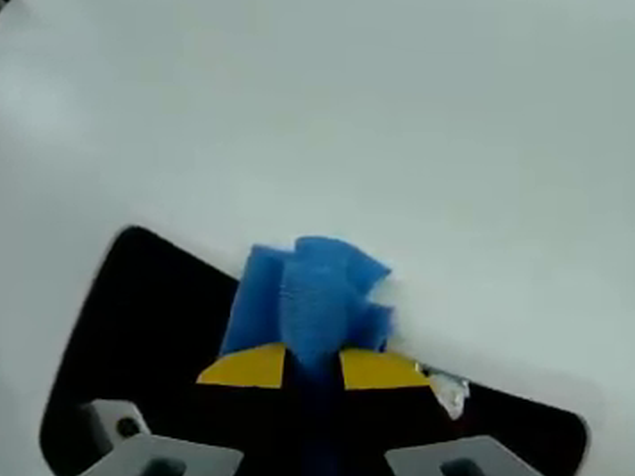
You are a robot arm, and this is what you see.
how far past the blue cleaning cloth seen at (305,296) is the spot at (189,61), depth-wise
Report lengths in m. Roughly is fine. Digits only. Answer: 0.09
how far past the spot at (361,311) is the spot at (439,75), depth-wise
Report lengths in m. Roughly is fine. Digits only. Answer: 0.05
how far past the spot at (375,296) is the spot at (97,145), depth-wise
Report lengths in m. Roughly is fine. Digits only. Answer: 0.06
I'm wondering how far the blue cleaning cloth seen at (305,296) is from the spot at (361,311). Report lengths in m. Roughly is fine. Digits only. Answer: 0.02
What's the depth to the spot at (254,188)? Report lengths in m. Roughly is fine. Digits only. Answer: 0.17
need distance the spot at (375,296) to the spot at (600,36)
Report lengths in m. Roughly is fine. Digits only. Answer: 0.19
